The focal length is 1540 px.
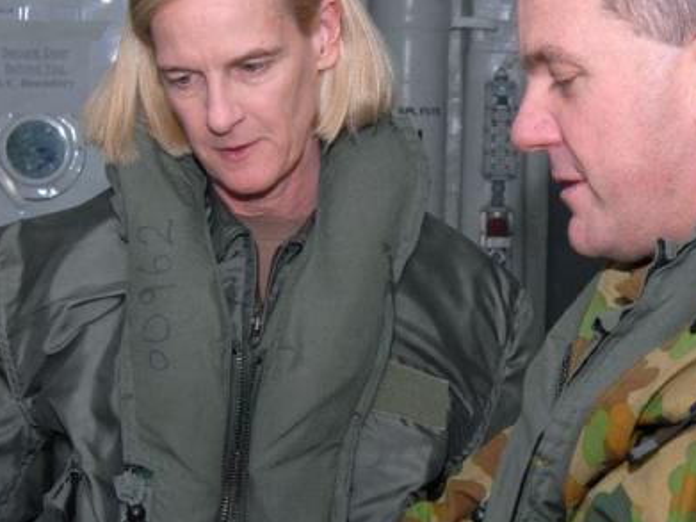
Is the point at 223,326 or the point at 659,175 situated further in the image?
the point at 223,326

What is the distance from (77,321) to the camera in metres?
2.19

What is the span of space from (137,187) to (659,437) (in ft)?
3.58

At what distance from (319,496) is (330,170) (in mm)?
495

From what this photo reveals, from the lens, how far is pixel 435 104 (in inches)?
211

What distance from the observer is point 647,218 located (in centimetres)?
152

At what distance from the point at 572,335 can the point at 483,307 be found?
0.67m

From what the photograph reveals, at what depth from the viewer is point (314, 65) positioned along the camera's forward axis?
228 centimetres

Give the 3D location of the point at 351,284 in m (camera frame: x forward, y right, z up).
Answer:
(2.22, 0.01, -0.03)

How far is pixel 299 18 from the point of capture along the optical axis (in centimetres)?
223

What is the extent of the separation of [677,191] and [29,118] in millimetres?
3508

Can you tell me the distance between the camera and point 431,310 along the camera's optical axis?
2.34m

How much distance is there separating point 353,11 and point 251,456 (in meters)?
0.69

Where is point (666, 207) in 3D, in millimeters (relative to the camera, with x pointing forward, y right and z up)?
(1507, 313, 53)

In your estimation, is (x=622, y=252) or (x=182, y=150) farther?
(x=182, y=150)

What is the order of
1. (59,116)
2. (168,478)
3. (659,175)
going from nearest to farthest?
(659,175) → (168,478) → (59,116)

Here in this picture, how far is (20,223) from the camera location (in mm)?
2295

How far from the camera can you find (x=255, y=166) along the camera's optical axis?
7.21 ft

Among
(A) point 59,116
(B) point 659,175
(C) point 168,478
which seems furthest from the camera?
(A) point 59,116

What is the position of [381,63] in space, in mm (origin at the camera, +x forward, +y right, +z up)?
(2359, 52, 300)

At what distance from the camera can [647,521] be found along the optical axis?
1.27 metres

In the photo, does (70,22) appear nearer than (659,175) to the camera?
No

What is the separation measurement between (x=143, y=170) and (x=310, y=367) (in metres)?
0.37
